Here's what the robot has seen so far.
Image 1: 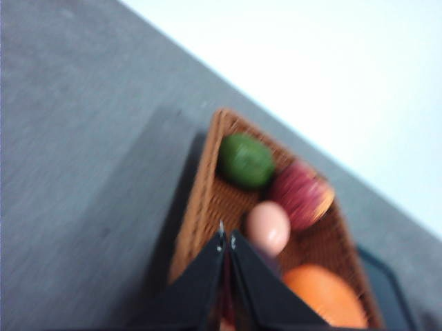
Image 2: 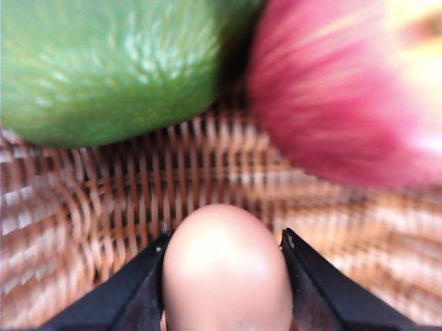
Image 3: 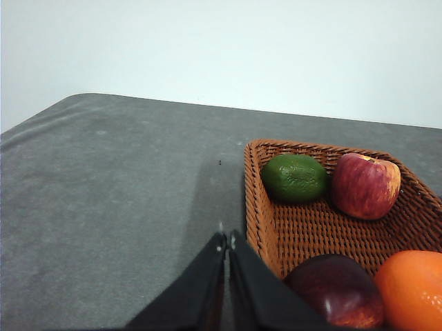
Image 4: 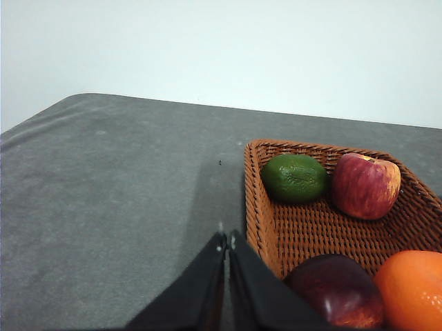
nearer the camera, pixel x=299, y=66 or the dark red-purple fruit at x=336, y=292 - The dark red-purple fruit at x=336, y=292.
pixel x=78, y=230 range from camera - 32 cm.
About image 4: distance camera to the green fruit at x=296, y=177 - 35 cm.
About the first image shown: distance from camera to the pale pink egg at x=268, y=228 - 30 cm.
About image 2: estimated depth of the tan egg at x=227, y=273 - 10 cm.
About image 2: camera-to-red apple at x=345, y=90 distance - 6 cm.
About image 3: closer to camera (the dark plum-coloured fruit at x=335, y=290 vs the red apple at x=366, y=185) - The dark plum-coloured fruit.
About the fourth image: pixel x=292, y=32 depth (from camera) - 66 cm.
